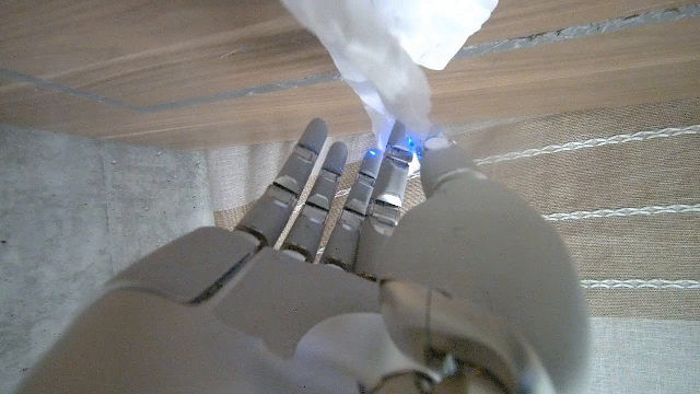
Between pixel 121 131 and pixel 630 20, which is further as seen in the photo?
pixel 121 131

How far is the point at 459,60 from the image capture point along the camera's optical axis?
0.218 metres

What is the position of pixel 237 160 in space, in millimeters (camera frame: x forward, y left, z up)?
(607, 288, 104)

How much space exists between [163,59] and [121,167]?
1.381ft

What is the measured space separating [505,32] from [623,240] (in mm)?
417

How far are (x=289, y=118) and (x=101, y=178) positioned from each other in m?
0.384

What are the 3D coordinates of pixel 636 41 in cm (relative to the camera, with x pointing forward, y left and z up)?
(20.4, -23.4, 12.6)

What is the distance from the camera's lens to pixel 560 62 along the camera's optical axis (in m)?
0.235

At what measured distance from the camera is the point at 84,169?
0.429 meters

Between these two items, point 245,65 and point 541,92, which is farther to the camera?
point 541,92

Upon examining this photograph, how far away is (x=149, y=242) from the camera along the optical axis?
0.531 metres

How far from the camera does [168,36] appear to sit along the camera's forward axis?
0.169 metres

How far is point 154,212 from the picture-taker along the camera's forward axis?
54.2cm

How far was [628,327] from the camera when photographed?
0.395 metres

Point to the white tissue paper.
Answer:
(388, 38)

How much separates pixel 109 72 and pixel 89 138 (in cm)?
33.9

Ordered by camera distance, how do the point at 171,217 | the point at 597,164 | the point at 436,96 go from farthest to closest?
the point at 171,217 > the point at 597,164 > the point at 436,96

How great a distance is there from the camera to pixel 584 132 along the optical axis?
1.314ft
